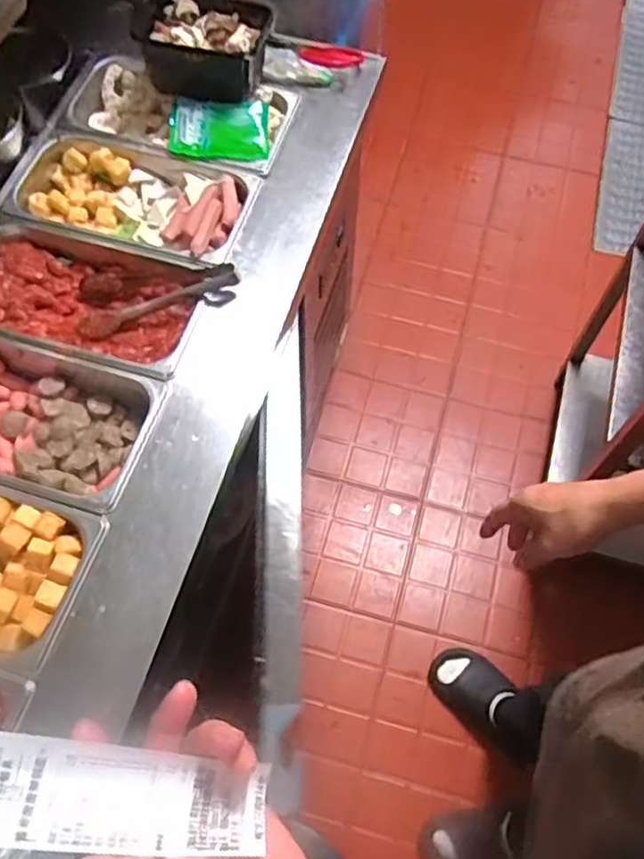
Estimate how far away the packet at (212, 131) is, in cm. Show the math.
Endpoints: (169, 131), (269, 131)
Actual size ≈ 14.2 cm
Apparent size = 269 − 169 = 100 px
Focal length ≈ 680 px
Depth = focal length × actual size ÷ apparent size = 680 × 14.2 ÷ 100 = 96.6 cm
